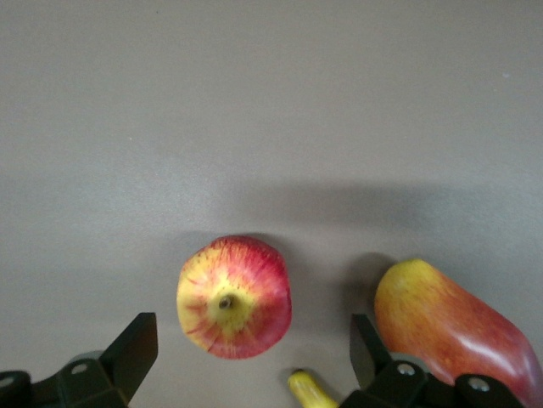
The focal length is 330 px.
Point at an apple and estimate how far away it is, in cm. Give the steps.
Location: (234, 306)
Endpoints: (234, 235), (234, 358)
Span in the image = 358 - 235 = 123 px
True span ≈ 6.9 cm
Depth = focal length · true span / span in the image = 330 · 6.9 / 123 = 18.5 cm
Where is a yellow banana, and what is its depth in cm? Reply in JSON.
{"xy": [304, 387], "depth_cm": 22.9}
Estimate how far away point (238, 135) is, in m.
0.24
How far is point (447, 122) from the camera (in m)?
0.24
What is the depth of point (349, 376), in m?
0.24
